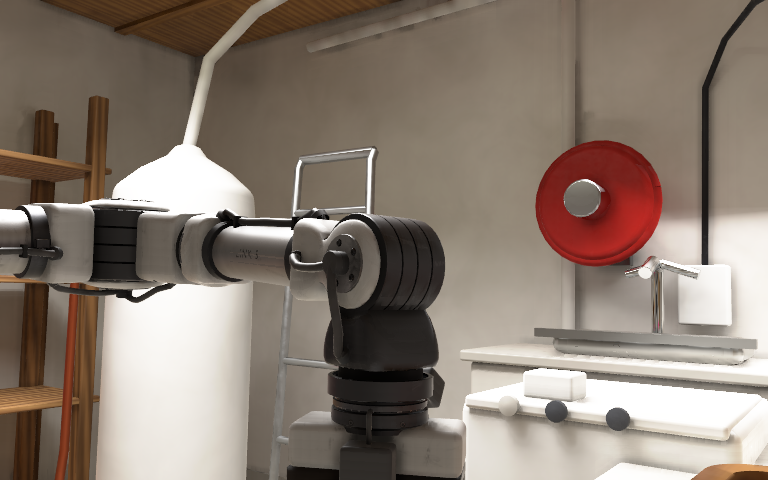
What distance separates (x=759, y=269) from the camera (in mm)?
2456

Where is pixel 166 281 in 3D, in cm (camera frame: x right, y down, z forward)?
(-20.1, 3.8, 62.8)

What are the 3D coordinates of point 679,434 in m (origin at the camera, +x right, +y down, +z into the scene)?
(0.577, 0.380, 1.329)

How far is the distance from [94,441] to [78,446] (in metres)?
0.772

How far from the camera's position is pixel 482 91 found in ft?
10.377

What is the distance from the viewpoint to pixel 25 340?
132.26 inches

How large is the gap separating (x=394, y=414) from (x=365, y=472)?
0.039 m

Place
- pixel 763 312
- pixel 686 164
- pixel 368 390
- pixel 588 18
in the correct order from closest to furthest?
pixel 368 390
pixel 763 312
pixel 686 164
pixel 588 18

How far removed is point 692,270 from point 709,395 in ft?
2.724

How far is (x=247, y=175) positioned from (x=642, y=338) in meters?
2.554

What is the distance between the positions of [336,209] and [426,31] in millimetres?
1274

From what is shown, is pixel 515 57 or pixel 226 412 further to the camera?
pixel 515 57

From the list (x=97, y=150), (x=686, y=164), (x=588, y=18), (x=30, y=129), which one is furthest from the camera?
(x=30, y=129)

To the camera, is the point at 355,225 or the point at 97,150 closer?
the point at 355,225

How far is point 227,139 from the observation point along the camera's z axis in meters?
4.155

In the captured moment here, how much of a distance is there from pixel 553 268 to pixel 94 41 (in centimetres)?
280.7

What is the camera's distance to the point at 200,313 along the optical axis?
97.11 inches

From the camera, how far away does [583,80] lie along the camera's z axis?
288.7cm

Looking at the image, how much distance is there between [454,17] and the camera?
129.17 inches

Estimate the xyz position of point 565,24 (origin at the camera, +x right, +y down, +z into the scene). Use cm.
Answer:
(76.3, -90.6, 286.0)

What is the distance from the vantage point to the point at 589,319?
279.7 centimetres

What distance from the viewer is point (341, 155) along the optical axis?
2611mm

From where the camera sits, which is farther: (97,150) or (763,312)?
(97,150)
